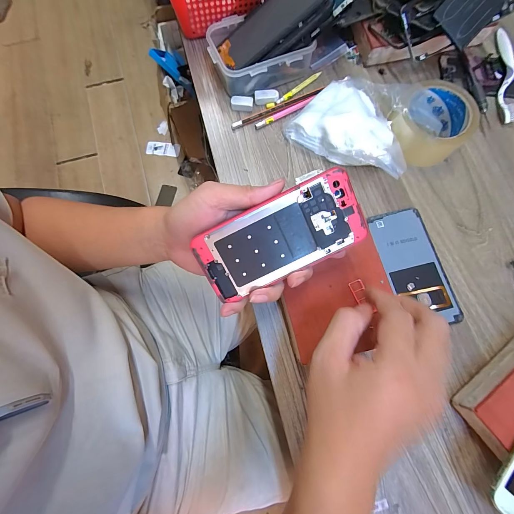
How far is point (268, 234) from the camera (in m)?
0.244
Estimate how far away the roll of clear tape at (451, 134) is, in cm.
35.5
